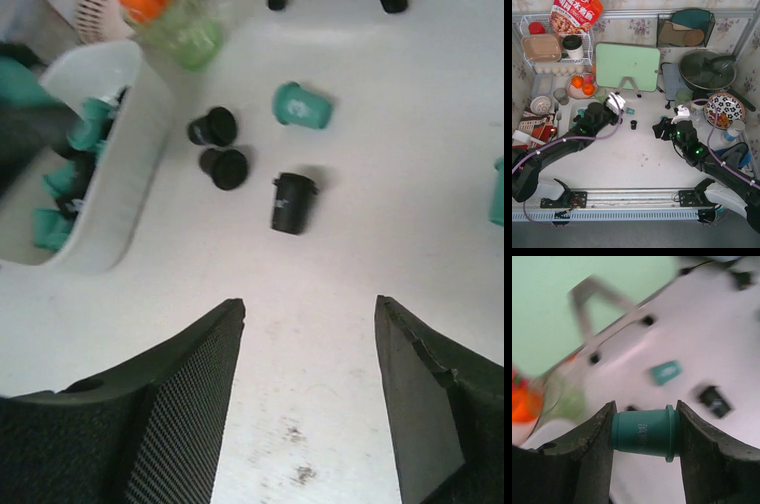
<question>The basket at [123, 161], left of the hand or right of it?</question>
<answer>left</answer>
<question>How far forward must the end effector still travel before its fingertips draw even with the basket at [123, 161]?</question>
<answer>238 mm</answer>
